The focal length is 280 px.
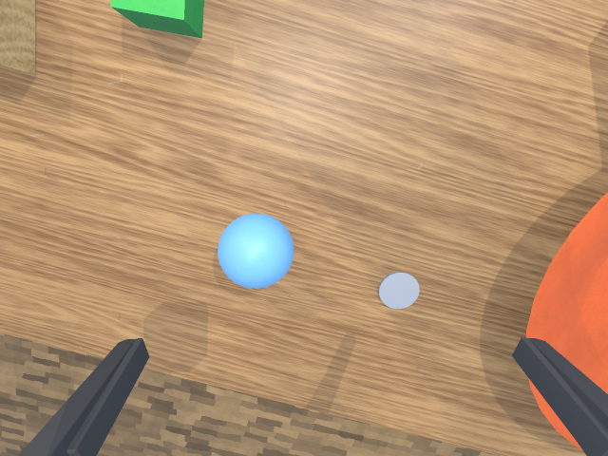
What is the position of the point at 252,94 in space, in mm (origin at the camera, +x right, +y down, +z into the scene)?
(-27, -71, 148)

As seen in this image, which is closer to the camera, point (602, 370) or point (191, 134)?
point (191, 134)

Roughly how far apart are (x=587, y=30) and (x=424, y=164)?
96 millimetres

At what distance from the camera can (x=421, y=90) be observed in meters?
0.145

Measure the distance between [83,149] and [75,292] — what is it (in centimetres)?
9.2

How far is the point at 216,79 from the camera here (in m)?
0.147

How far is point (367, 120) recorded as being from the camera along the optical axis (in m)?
0.150

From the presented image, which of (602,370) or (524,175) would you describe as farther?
(602,370)

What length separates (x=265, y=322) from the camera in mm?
184

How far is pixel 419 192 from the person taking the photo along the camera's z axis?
159mm

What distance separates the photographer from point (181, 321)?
0.186 metres

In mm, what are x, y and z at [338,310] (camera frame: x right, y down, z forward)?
(22, 53, 180)

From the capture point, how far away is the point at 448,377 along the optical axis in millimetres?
191

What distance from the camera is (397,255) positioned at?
169mm

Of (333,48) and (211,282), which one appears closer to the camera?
(333,48)

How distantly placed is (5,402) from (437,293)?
5.922ft

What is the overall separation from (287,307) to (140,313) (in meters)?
0.098
